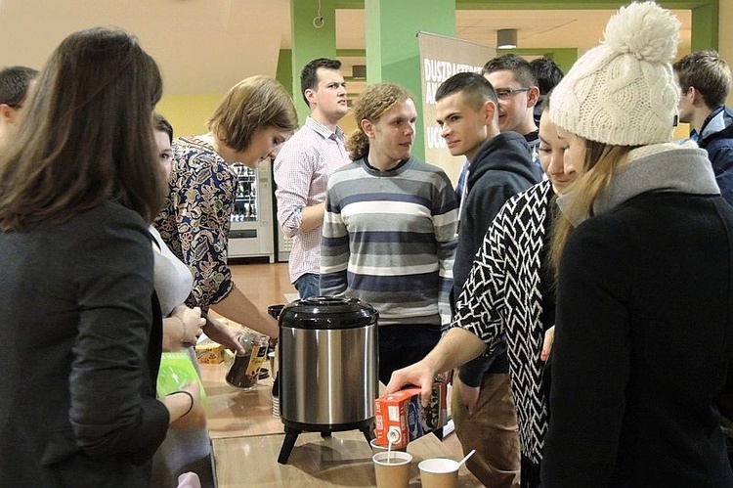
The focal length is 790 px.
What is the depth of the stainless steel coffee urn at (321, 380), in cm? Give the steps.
Edges: (286, 305), (285, 464)
Actual span ~ 34.0 cm
Span in pixels = sqrt((286 - 285)**2 + (464 - 305)**2) = 159 px
Depth = focal length * actual span / span in pixels = 790 * 34.0 / 159 = 168.9 cm
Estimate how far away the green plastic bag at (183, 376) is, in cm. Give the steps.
Edges: (162, 353), (206, 407)
Actual span ~ 14.2 cm
Span in pixels = sqrt((206 - 162)**2 + (407 - 353)**2) = 70 px
Depth = focal length * actual span / span in pixels = 790 * 14.2 / 70 = 160.3 cm
